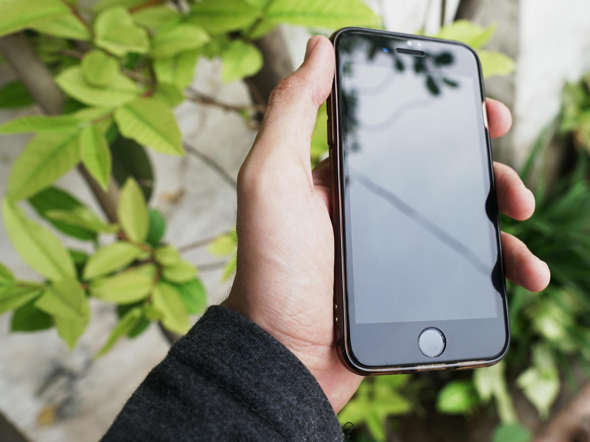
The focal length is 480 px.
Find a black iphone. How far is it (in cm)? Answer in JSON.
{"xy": [412, 207], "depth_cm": 19.8}
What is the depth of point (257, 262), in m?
0.169
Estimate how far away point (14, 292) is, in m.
0.191
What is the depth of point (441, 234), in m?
0.198
